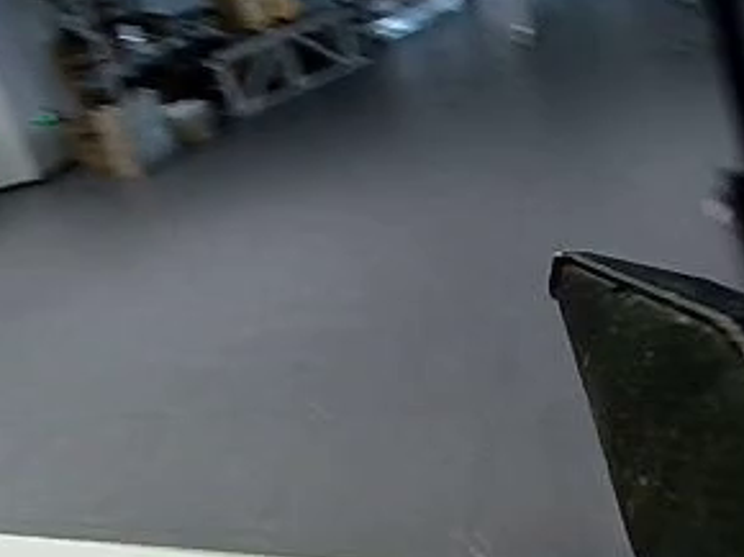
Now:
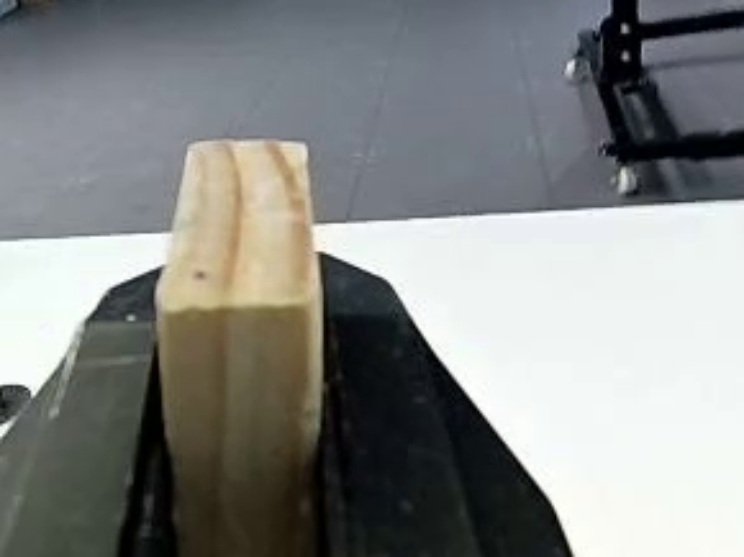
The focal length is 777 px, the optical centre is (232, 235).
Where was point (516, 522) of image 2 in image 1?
on the gripper
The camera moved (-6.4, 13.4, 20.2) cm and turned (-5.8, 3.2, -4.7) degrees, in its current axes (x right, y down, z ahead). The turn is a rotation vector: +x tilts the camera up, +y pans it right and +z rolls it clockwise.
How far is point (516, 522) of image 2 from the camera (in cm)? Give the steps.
Match in image 1: it moves with the camera, so can't triangulate
Depth by eye ≈ 5.8 cm
